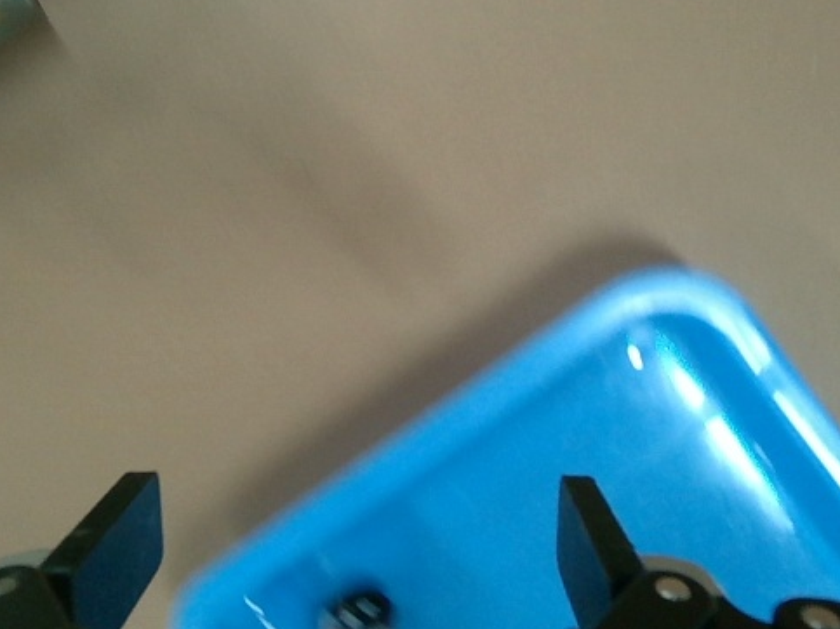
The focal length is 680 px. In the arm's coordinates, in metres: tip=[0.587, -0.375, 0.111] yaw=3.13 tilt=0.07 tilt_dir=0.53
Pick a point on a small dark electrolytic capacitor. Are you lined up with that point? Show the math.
Small dark electrolytic capacitor: at (355, 628)
Going straight down, the gripper lands at: (394, 374)
Offset right in the image ≈ -0.016 m
Offset up in the image ≈ -0.100 m
Image right, in the arm's axes = (cos(yaw), sin(yaw)) = (cos(3.13), sin(3.13)) = (-1.000, 0.012)
Image up, in the arm's axes = (-sin(yaw), cos(yaw)) = (-0.012, -1.000)
Move = offset right × image right + offset up × image up = -0.016 × (-1.000, 0.012) + (-0.100) × (-0.012, -1.000) = (0.017, 0.100) m
New position = tip + move = (0.587, -0.375) + (0.017, 0.100) = (0.604, -0.275) m
Distance to move = √(0.017² + 0.100²) = 0.101 m
Lined up (within 0.02 m)? 0.101 ≥ 0.02, so no
